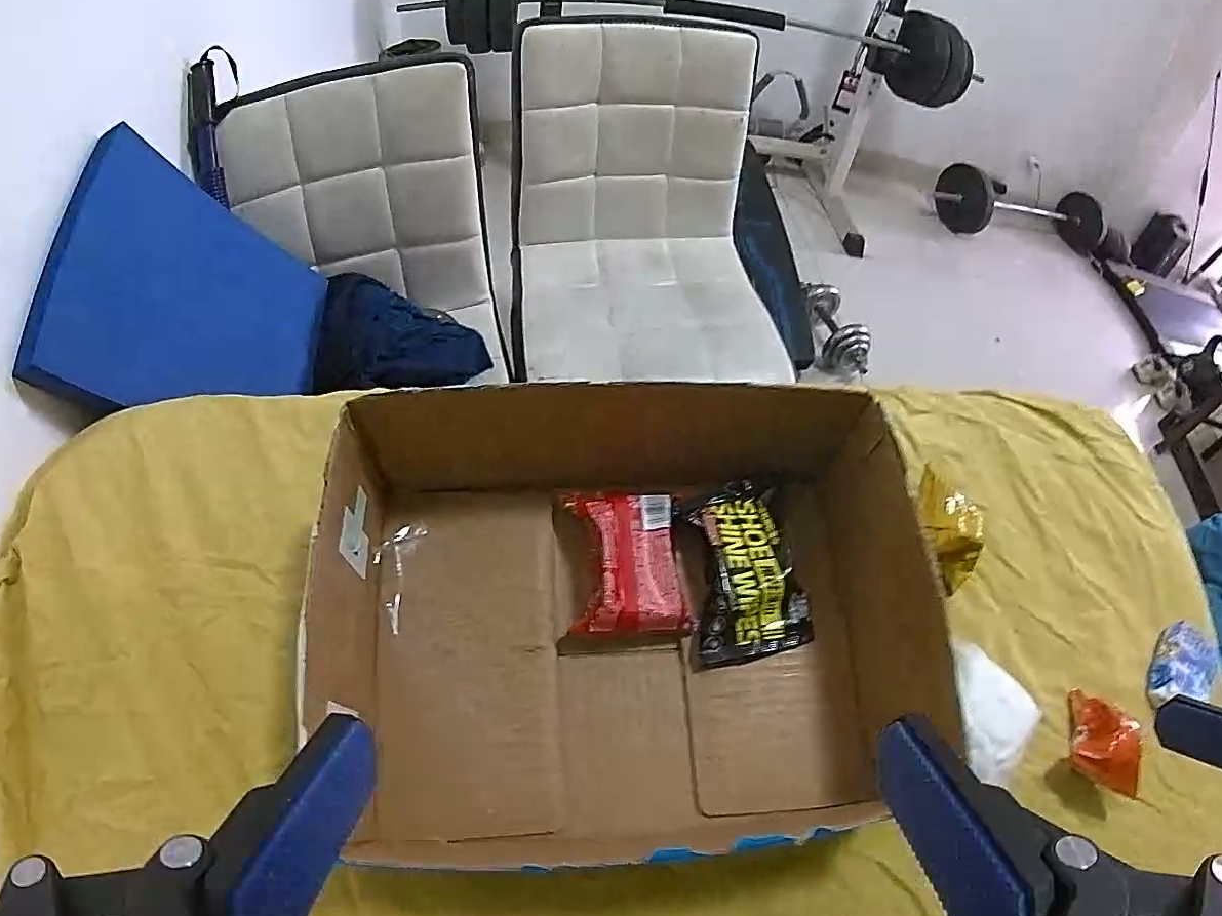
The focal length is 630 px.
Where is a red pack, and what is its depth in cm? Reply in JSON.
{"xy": [639, 596], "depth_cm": 37.8}
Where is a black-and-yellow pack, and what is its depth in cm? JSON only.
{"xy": [753, 614], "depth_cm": 38.8}
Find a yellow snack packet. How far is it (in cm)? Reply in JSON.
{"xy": [953, 526], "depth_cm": 42.3}
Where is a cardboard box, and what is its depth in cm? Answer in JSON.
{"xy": [519, 753], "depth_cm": 35.7}
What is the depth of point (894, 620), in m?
0.352
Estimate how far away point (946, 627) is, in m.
0.301
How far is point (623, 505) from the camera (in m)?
0.399
